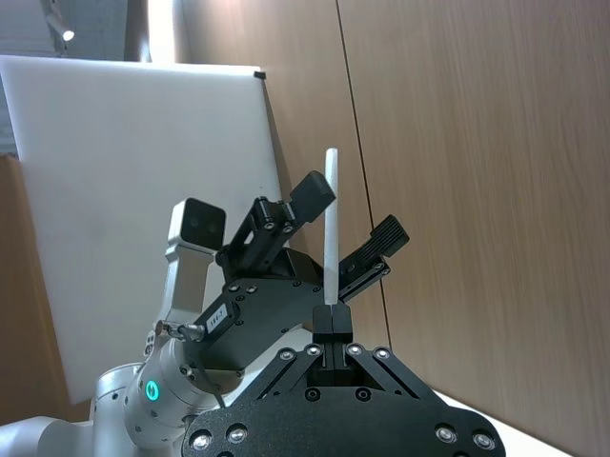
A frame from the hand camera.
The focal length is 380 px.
What is the depth value of pixel <579, 228>, in millimetres? Answer in JSON.
Answer: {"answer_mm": 372}
What depth does the camera see pixel <97, 86> at, in millimetres? Answer in JSON.
Answer: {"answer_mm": 773}
Which of pixel <562, 311> and pixel <75, 52> is at the front, depth-wise? Answer in JSON.
Answer: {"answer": "pixel <562, 311>"}
which one is more distant pixel <459, 106> or pixel <253, 411>
Answer in JSON.
Answer: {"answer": "pixel <459, 106>"}
What depth does the camera see pixel <132, 89> at, in millimetres? Answer in JSON.
Answer: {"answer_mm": 802}
